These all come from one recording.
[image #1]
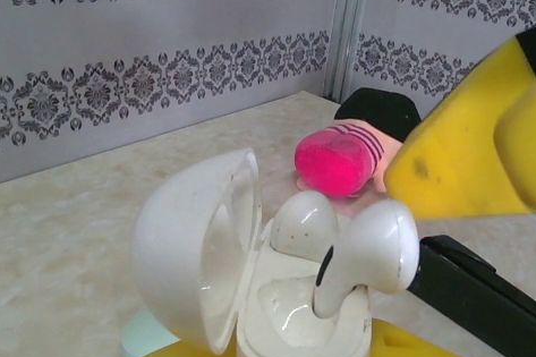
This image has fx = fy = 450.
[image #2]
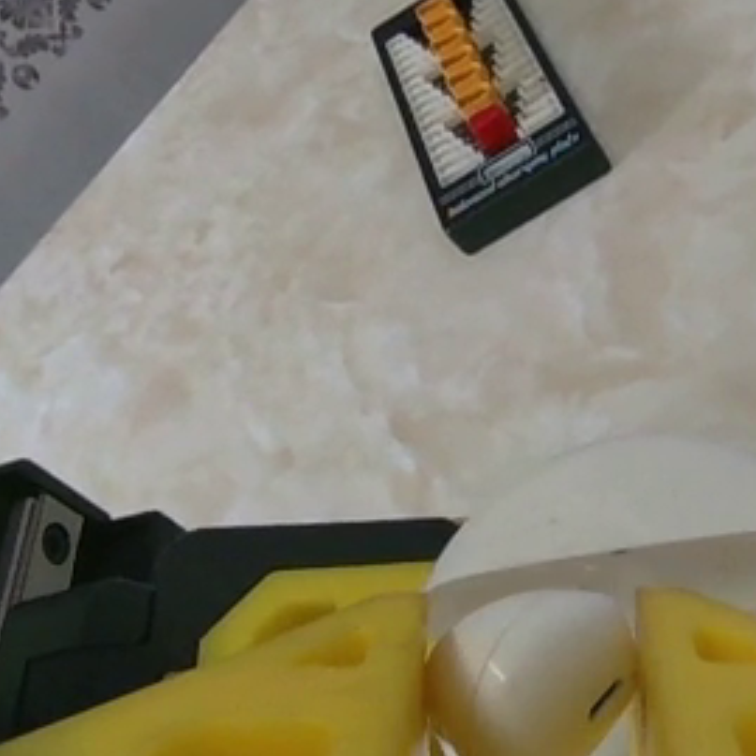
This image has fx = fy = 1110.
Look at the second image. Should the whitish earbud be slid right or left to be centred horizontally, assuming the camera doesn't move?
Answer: left
